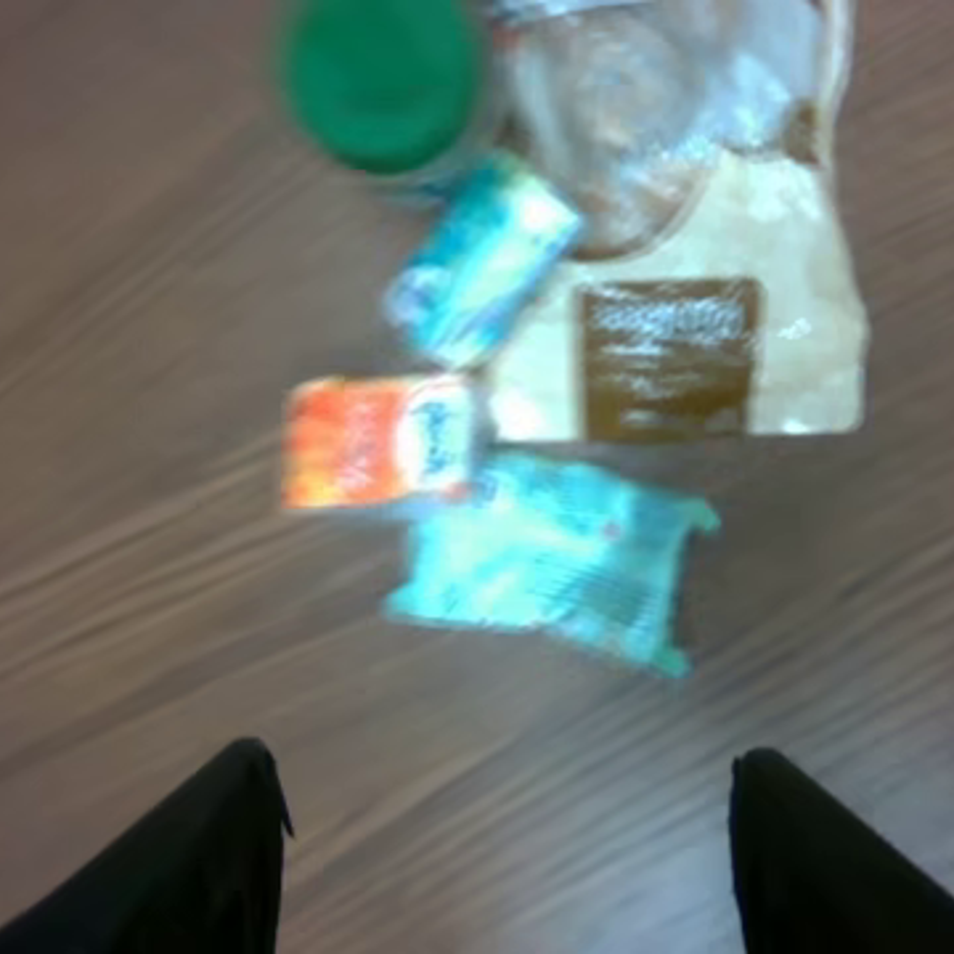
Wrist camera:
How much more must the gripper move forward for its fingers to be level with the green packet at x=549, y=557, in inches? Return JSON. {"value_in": 8.8}
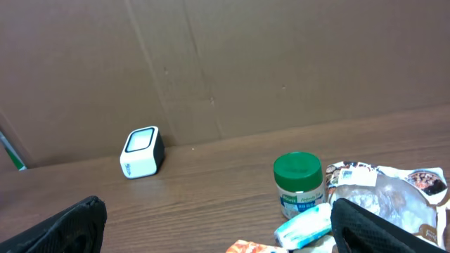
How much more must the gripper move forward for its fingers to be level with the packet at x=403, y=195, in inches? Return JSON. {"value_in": 6.2}
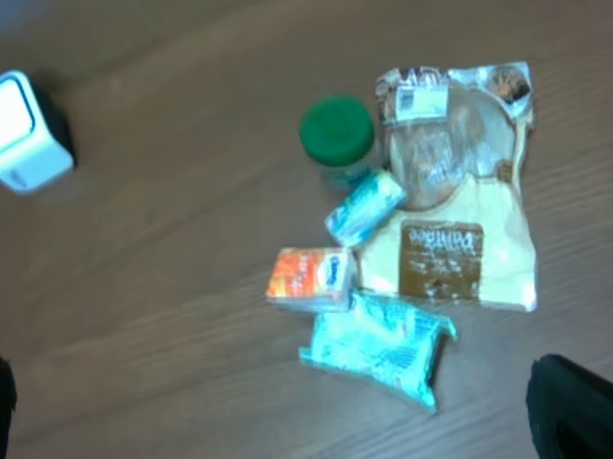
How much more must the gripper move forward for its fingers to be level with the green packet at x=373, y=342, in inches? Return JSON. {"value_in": 10.6}
